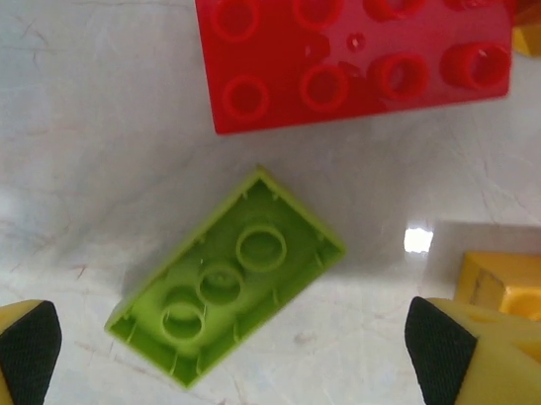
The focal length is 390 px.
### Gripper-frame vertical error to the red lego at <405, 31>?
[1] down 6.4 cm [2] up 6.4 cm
2

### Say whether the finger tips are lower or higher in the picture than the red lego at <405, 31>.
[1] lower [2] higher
1

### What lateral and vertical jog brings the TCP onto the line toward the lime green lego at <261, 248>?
Right 0.8 cm and up 0.9 cm.

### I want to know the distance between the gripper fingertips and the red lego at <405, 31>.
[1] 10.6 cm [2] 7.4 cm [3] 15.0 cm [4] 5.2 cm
2

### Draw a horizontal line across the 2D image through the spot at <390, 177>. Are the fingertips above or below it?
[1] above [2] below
2

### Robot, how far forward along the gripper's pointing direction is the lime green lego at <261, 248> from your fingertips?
1.6 cm.

